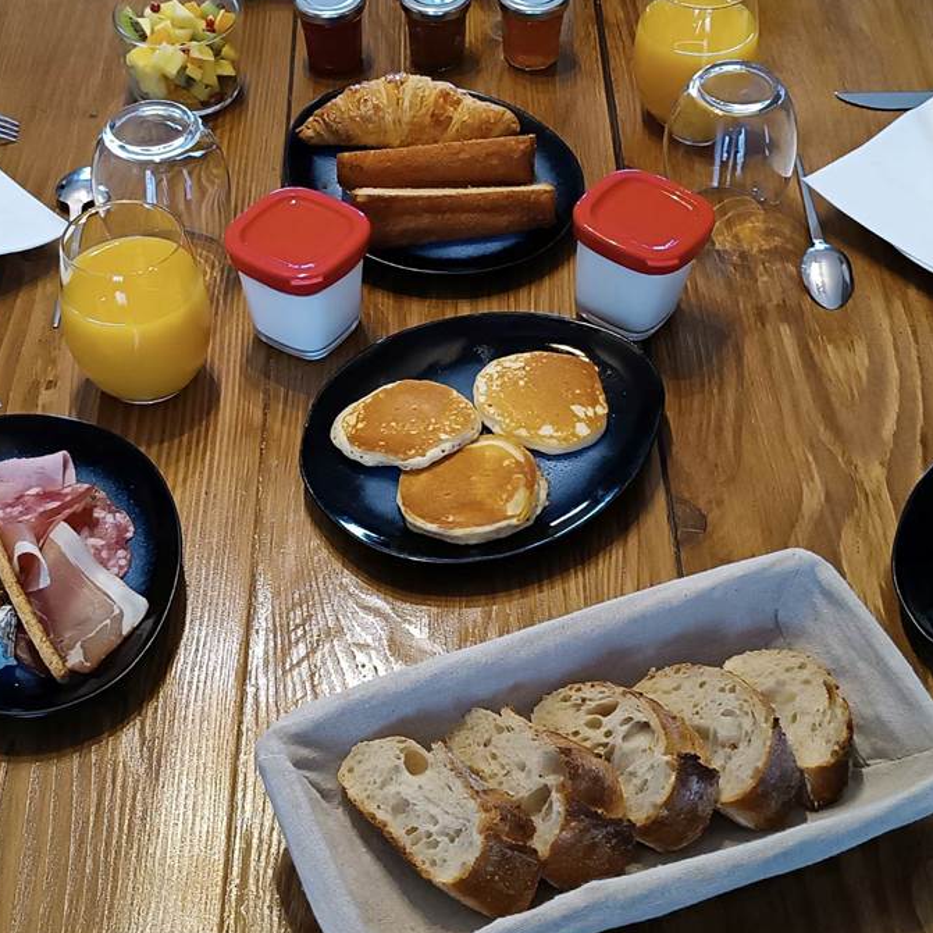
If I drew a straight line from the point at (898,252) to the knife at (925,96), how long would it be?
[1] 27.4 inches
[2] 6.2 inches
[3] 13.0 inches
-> [2] 6.2 inches
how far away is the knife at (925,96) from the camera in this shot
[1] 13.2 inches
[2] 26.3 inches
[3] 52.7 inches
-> [3] 52.7 inches
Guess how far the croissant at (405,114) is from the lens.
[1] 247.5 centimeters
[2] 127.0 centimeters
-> [2] 127.0 centimeters
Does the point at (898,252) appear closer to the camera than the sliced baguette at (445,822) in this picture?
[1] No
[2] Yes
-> [1] No
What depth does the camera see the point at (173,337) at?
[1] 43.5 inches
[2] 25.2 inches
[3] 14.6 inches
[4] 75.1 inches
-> [1] 43.5 inches
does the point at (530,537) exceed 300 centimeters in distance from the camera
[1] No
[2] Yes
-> [1] No
